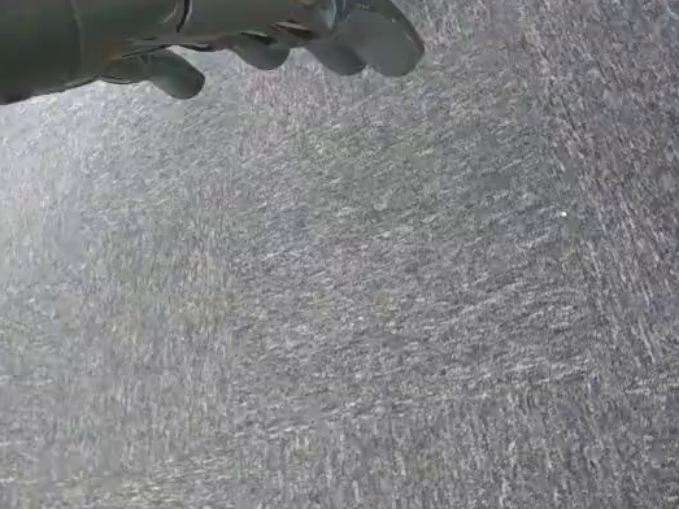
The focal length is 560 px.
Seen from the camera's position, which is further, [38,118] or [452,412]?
[38,118]

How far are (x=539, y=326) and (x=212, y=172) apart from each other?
61.6 cm

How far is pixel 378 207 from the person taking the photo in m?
0.758

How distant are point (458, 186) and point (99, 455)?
0.707 metres

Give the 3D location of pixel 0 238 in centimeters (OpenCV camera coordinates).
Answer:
(-87.7, -4.2, 135.7)

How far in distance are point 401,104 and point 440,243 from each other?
232 mm

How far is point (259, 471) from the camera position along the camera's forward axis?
2.323ft

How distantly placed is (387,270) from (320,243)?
12.0 cm

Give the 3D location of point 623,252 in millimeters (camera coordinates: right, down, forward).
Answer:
(282, -2, 582)

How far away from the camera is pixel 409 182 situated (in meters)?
0.747

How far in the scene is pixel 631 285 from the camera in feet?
1.863

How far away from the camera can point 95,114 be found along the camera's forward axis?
4.249 feet

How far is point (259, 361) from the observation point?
2.517 feet

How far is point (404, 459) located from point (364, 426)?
0.061 m

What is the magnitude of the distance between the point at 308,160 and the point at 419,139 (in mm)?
183

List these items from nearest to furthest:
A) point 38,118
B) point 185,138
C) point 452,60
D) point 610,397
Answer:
point 610,397, point 452,60, point 185,138, point 38,118

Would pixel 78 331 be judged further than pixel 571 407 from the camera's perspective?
Yes

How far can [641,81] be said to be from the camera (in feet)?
2.076

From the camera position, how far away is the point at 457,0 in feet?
2.675

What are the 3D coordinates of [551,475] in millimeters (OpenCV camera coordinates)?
(196, 207, 538)

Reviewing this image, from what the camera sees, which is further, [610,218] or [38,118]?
[38,118]

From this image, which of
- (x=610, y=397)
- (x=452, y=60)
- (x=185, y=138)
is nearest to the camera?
(x=610, y=397)

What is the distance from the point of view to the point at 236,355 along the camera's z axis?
0.793m
